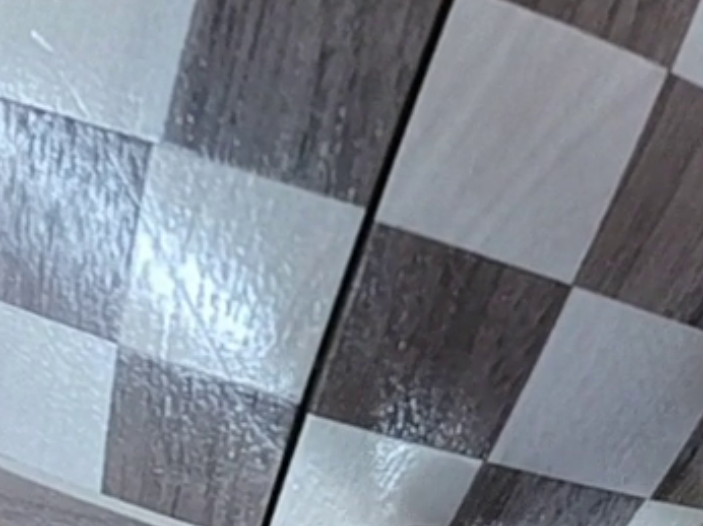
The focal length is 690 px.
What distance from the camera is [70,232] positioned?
0.090m

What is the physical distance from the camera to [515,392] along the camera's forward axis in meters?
0.094

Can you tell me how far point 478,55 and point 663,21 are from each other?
0.023m

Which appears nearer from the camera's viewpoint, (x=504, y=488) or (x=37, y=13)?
(x=37, y=13)

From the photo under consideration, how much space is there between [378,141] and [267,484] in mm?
56

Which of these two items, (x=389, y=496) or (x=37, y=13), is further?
(x=389, y=496)

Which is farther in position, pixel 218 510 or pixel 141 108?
pixel 218 510

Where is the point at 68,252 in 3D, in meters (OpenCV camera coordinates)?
(-0.040, -0.002, 0.091)

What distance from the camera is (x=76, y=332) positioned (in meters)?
0.096

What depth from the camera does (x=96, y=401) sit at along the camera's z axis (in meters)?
0.100

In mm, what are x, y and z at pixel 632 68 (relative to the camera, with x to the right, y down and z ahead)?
(34, -24, 76)

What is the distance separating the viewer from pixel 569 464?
0.099 metres

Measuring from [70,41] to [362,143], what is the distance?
0.130 ft

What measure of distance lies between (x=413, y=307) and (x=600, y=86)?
0.037 m

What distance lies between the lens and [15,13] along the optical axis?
79mm

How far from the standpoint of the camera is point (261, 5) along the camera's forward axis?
0.252 feet

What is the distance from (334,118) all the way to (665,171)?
42mm

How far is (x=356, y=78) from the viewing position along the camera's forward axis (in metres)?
0.079

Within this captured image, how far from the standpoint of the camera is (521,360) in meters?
0.092

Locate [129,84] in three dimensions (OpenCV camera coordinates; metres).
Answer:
(-0.028, -0.022, 0.081)

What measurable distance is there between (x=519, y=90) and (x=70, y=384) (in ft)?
0.253
